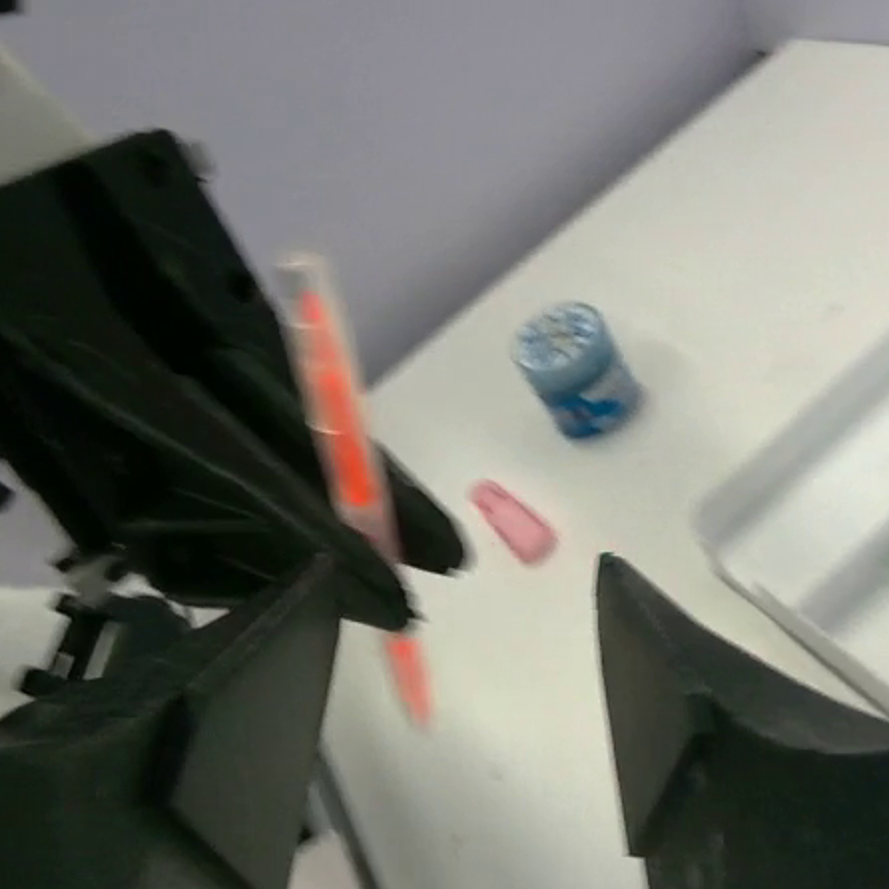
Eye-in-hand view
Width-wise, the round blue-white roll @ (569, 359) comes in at 5.8 centimeters.
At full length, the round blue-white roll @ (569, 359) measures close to 9.1 centimeters.
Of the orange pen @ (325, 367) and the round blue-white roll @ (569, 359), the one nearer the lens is the orange pen.
